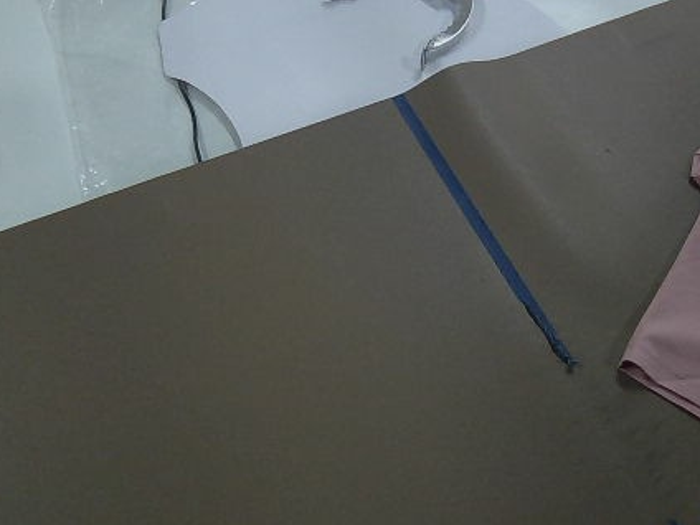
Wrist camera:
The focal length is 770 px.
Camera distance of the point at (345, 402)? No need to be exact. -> 47 cm
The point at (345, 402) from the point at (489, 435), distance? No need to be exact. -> 9 cm
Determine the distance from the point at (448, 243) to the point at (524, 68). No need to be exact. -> 18 cm
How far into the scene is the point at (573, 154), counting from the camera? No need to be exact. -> 56 cm
